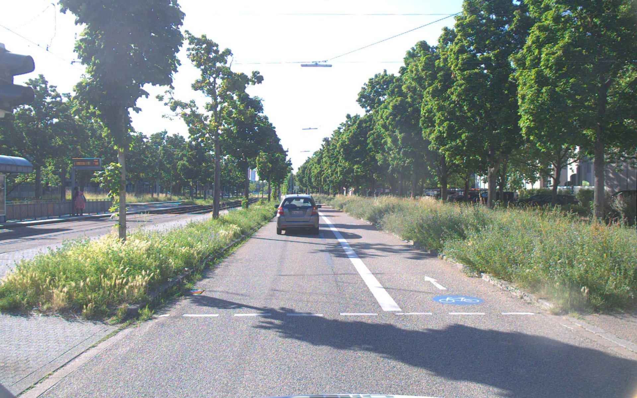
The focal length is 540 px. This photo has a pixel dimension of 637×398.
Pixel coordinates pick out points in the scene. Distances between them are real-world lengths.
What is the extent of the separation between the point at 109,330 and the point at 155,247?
420 centimetres

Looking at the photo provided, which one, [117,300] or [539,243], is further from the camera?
[539,243]

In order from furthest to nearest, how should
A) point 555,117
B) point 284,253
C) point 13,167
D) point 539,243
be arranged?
point 13,167 → point 555,117 → point 284,253 → point 539,243

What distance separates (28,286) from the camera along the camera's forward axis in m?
7.74

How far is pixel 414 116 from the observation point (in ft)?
132

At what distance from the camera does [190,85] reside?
1972 centimetres

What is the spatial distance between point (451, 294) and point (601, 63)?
1420cm

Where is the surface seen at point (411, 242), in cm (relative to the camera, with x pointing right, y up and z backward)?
(281, -142, -1705)

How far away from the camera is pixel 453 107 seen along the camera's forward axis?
30.0 m

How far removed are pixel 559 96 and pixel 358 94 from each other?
49.3 metres

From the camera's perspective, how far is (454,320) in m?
6.64

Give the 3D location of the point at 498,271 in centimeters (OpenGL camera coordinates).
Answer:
(311, -128, -953)

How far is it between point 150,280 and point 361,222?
20.8 metres

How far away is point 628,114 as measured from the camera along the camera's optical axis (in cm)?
1830

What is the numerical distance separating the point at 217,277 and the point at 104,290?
120 inches

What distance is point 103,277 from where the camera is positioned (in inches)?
309

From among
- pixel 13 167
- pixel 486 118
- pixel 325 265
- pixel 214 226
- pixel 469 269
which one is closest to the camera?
pixel 469 269

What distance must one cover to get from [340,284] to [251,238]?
32.1ft

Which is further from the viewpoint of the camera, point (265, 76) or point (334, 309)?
point (265, 76)

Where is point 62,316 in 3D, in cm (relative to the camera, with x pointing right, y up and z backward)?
(-335, -148, -688)

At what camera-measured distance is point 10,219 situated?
1024 inches

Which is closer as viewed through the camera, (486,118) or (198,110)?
(198,110)

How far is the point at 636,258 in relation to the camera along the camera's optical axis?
733 cm
